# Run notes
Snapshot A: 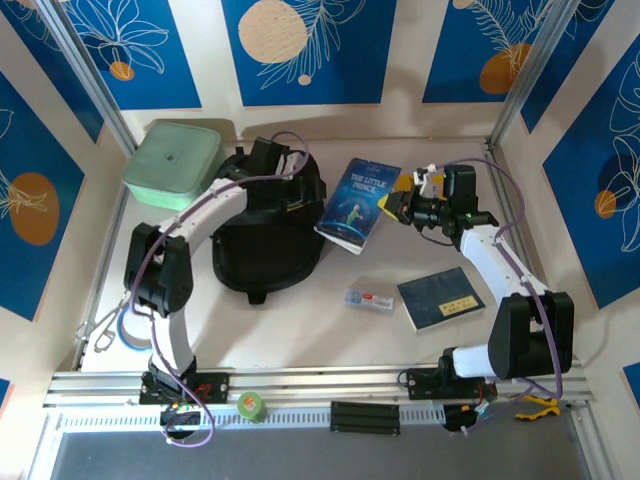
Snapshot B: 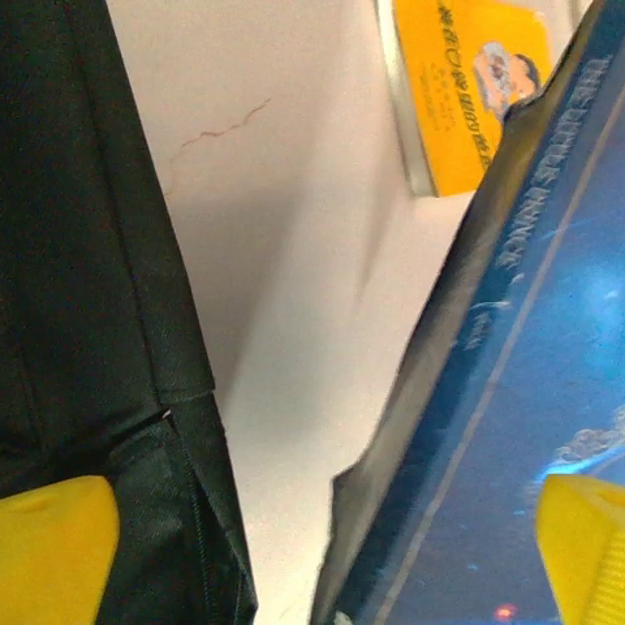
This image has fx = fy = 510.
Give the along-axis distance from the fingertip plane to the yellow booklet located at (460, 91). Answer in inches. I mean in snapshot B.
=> 12.8
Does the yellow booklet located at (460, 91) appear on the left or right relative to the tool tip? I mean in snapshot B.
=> right
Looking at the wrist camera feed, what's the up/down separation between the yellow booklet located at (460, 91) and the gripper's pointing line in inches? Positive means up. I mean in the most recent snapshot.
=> 2.2
